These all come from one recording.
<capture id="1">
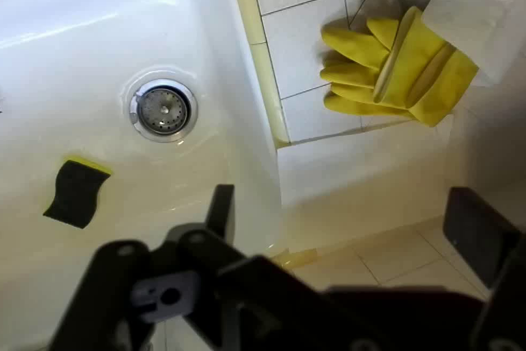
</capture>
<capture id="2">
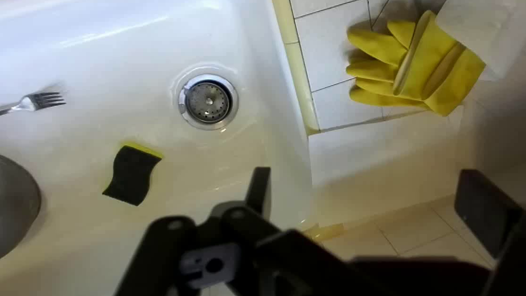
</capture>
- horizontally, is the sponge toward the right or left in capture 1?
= left
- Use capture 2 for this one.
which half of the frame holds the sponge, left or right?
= left
